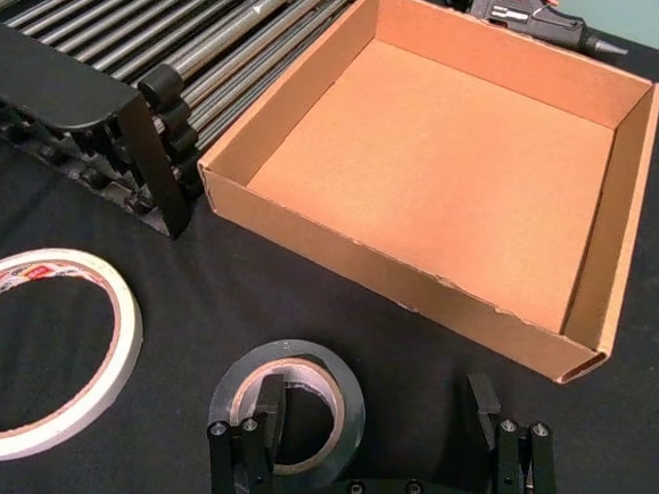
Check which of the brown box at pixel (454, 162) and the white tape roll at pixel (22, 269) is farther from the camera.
the brown box
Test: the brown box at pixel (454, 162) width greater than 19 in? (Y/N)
N
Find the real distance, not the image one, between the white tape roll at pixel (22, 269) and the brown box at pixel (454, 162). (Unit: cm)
24.0 cm
